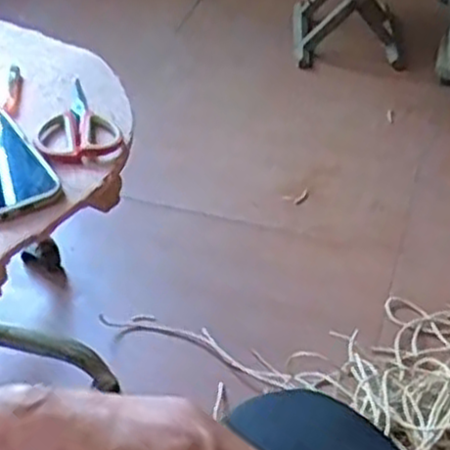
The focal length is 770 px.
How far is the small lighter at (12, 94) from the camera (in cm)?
84.8
